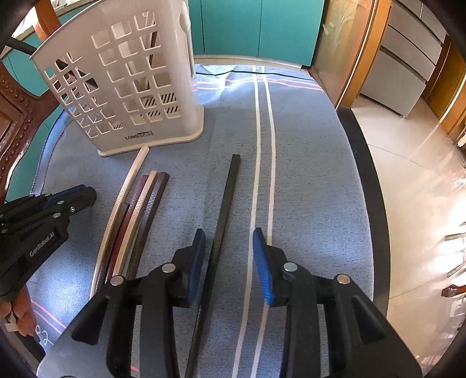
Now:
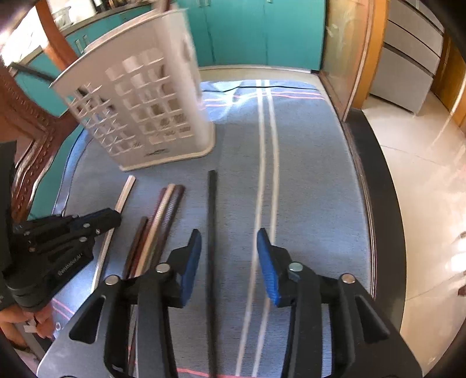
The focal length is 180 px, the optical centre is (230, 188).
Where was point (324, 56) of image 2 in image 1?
[317, 53]
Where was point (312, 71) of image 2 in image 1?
[302, 67]
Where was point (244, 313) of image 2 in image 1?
[238, 321]
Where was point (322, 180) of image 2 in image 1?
[323, 174]
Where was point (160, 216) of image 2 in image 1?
[141, 207]
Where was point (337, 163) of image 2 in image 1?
[338, 157]
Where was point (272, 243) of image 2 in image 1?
[268, 243]
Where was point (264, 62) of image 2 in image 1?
[255, 53]
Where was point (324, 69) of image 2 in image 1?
[316, 65]
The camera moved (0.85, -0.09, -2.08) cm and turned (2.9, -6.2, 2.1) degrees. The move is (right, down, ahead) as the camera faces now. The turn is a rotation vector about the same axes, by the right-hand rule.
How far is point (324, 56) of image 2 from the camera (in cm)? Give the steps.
In image 1: (317, 53)
Lens distortion: too large to triangulate
Estimated depth: about 90.4 cm
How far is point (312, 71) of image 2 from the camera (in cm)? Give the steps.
In image 1: (302, 67)
Lens distortion: too large to triangulate
Estimated depth: about 109.8 cm
